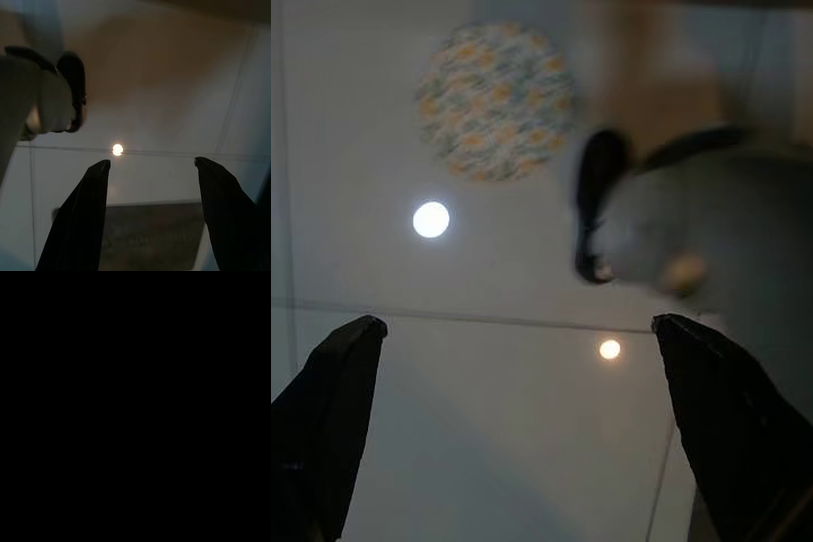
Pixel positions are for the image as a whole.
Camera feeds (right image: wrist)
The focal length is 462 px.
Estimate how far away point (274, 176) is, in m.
0.631
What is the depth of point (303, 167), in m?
0.625
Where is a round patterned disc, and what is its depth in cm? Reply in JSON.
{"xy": [496, 101], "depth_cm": 59.1}
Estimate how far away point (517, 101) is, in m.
0.591
